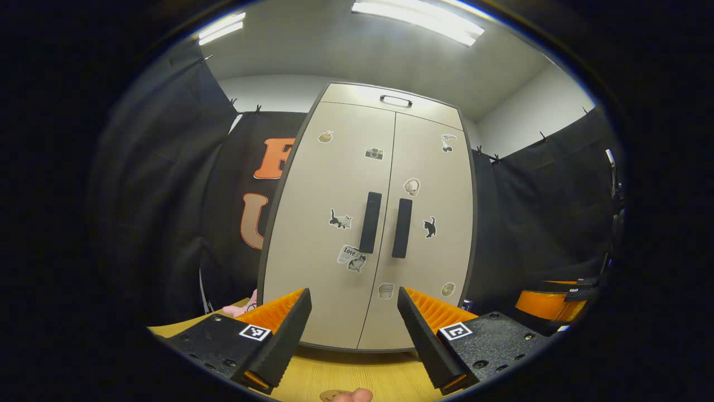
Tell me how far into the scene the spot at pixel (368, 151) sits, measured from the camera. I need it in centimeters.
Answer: 45.4 centimeters
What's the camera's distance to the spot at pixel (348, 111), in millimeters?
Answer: 495 millimeters
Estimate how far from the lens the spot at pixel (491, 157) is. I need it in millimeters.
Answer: 1071 millimeters
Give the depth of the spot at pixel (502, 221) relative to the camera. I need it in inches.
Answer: 37.5 inches
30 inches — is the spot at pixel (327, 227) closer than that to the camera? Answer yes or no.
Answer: yes
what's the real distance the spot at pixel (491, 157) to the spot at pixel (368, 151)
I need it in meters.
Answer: 1.239 meters
